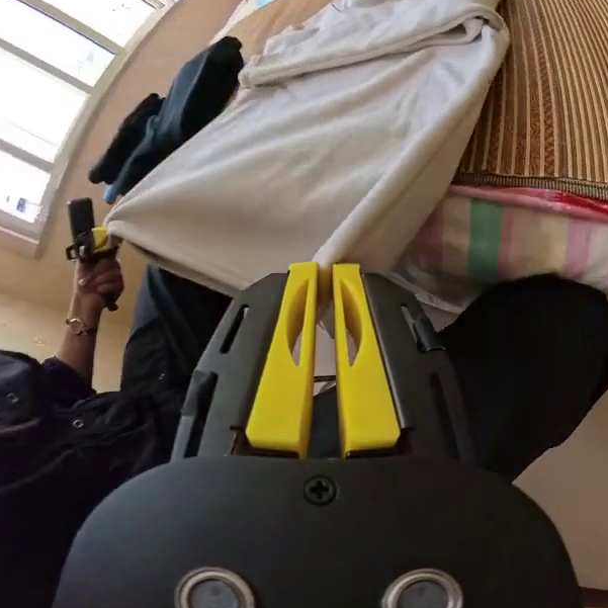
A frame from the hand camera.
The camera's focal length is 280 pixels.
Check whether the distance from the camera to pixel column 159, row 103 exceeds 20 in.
yep
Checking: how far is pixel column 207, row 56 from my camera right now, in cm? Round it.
About 55 cm from the camera.
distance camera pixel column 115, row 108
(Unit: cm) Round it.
It's roughly 119 cm from the lens.
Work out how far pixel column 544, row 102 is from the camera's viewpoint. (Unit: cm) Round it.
Its depth is about 17 cm.
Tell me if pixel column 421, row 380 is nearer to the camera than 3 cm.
nope
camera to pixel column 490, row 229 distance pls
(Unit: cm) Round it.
The depth is 23 cm.
